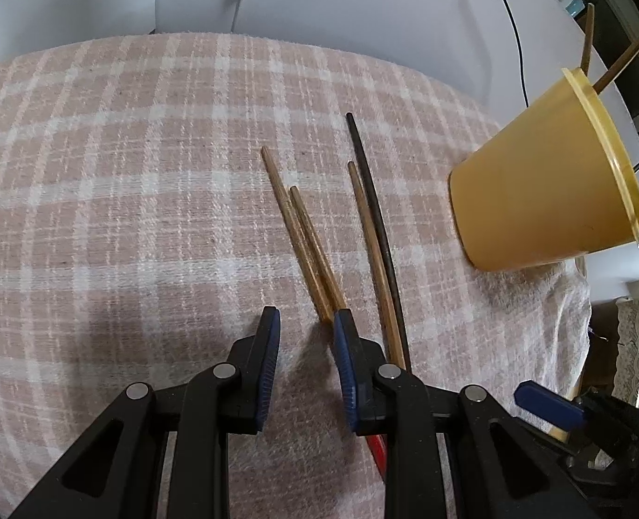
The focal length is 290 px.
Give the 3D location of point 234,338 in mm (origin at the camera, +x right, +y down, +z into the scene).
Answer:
(-41, 39, 130)

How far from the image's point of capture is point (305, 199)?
0.525 feet

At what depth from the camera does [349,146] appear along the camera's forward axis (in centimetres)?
18.1

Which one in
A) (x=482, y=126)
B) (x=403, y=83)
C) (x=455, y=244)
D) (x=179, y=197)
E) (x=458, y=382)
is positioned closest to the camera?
(x=179, y=197)

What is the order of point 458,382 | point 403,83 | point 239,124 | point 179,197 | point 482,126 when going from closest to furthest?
point 179,197 → point 239,124 → point 458,382 → point 403,83 → point 482,126

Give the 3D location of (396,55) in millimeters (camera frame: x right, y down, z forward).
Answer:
(104, -261, 292)

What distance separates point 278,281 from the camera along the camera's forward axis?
145mm

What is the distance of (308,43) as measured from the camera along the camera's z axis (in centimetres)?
30.8

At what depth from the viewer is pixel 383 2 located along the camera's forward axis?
22.5 cm

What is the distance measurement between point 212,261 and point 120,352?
2.61 inches

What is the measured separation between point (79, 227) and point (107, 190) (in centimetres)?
2.5

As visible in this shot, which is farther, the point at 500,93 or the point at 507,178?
the point at 500,93

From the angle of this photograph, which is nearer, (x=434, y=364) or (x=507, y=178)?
(x=507, y=178)

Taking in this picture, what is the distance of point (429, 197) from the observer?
19.8cm

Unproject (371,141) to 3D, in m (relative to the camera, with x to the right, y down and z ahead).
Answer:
(0.038, -0.083, 0.189)

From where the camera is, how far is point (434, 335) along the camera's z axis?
174mm

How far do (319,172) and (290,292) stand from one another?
7.4 cm

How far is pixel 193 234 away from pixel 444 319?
0.164 meters

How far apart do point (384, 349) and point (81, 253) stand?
0.566ft

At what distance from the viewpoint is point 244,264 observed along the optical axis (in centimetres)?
14.0

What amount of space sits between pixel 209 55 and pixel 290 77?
0.063 meters

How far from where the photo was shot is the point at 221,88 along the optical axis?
0.154 metres

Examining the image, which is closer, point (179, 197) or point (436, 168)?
point (179, 197)
